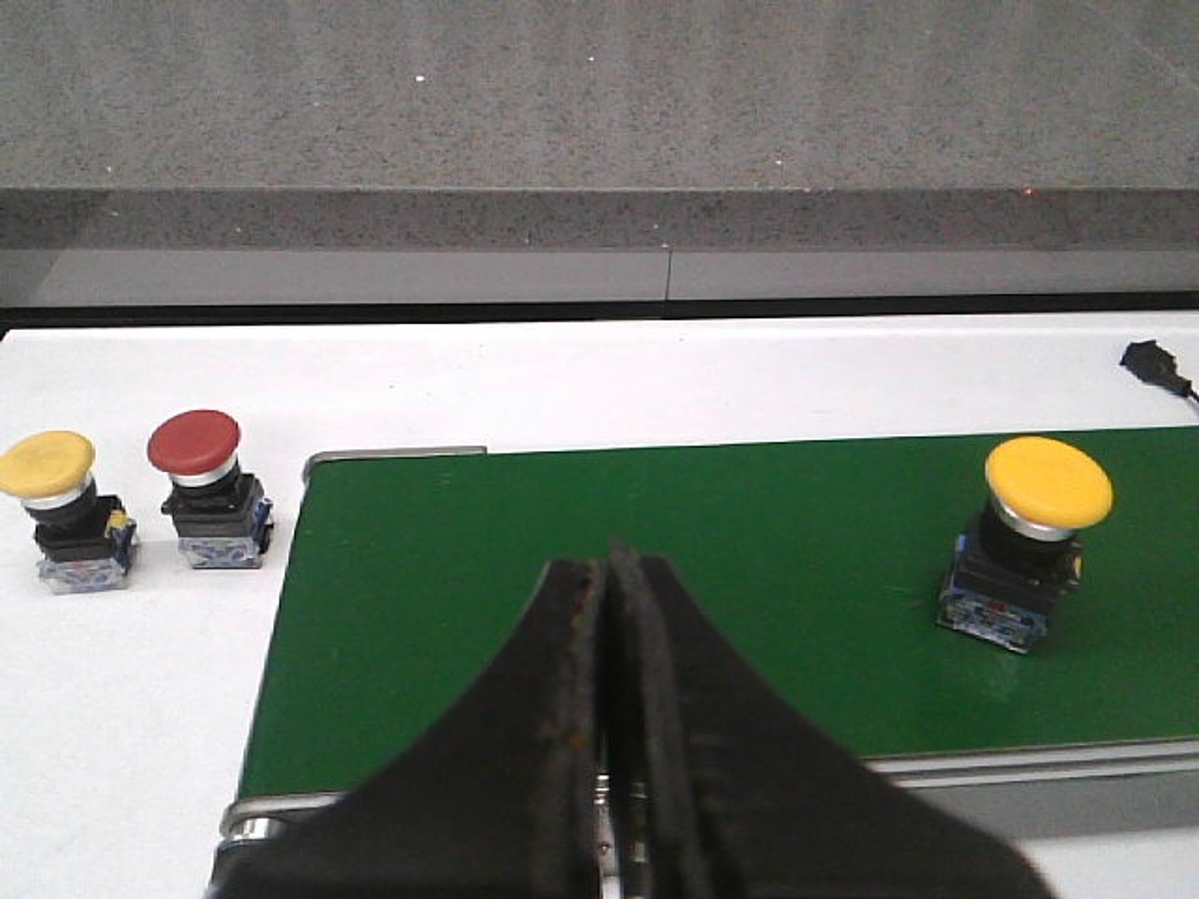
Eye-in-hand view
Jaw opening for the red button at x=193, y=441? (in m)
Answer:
about 0.037 m
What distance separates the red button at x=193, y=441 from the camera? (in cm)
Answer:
about 40.5 cm
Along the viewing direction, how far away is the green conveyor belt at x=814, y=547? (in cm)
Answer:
about 37.2 cm
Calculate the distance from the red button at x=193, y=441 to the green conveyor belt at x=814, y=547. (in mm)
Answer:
about 270 mm
